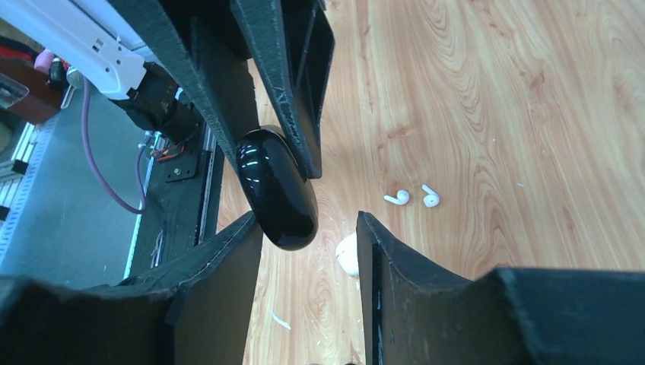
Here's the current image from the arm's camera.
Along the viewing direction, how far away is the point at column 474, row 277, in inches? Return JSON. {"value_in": 13.7}
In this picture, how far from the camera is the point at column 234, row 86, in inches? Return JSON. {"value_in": 6.1}
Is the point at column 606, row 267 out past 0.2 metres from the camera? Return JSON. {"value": true}
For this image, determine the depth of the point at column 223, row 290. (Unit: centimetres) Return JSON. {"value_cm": 9.1}
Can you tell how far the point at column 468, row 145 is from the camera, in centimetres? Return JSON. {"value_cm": 40.8}
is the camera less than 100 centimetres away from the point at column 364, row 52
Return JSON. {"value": true}
